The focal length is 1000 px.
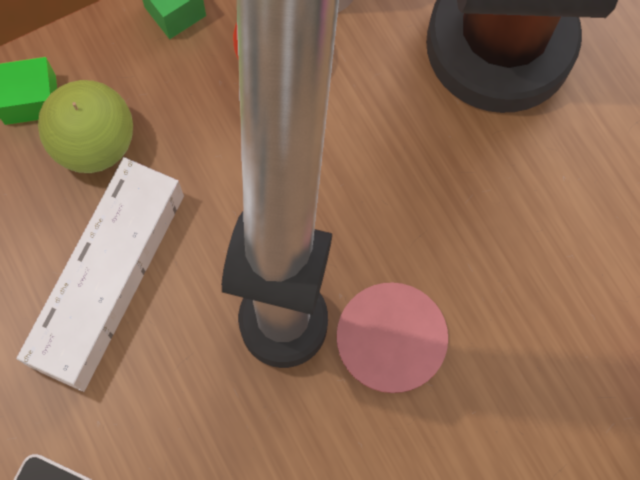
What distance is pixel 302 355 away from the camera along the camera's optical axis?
768mm

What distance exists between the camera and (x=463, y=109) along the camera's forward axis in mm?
864

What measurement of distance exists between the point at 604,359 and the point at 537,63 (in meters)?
0.250

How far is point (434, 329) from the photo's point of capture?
0.804m

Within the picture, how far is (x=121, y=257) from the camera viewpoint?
78.1 cm

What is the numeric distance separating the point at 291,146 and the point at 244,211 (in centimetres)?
9.4

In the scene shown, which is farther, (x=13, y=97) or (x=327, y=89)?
(x=13, y=97)

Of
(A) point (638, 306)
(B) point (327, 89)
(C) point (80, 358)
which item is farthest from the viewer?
(A) point (638, 306)

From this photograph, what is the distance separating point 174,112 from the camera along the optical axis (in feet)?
2.821

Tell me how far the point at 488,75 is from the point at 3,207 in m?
0.418

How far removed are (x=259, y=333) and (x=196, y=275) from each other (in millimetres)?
85

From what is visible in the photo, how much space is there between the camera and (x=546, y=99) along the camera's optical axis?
861 mm

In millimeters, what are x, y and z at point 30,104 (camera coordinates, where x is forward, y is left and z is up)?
(826, 239, 112)

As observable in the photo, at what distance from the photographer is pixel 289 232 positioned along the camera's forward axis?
1.788 feet

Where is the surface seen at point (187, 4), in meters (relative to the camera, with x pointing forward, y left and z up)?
(0.850, 0.112, 0.200)

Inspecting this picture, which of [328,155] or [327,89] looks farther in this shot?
[328,155]

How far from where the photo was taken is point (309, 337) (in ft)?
2.523
